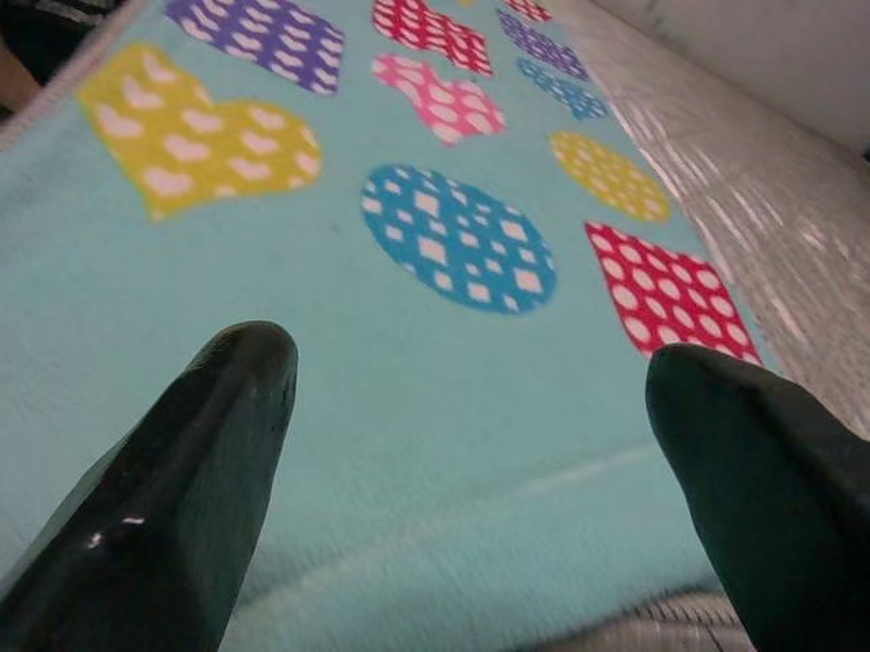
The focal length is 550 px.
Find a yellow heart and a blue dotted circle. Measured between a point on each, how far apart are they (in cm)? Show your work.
Yellow heart: at (602, 170), depth ≈ 51.8 cm
Blue dotted circle: at (466, 243), depth ≈ 32.8 cm
Gap in the image plane ≈ 16.6 cm
Depth gap = 51.8 − 32.8 = 19.0 cm
Total distance = √(gap in the image plane² + depth gap²) = √(16.6² + 19.0²) = 25.2 cm
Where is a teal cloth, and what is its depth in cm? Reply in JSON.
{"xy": [476, 496], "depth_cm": 19.9}
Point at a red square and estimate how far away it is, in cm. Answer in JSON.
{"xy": [669, 295], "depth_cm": 40.8}
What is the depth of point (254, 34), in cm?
38.0
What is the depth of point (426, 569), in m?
0.16
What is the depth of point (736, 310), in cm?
43.8
